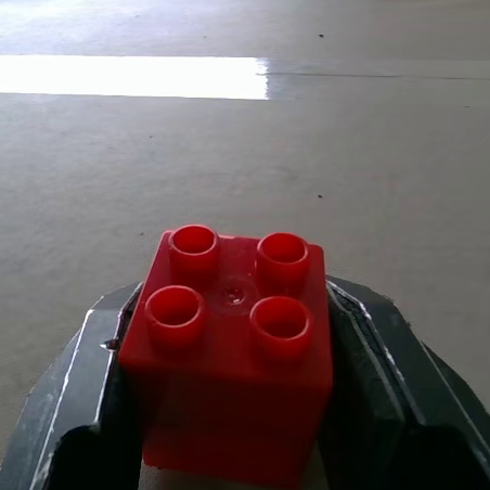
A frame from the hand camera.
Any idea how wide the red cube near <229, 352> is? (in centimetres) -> approximately 3.2 cm
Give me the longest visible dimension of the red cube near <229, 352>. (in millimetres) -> approximately 45 mm
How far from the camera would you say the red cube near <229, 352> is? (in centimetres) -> approximately 6.5 cm
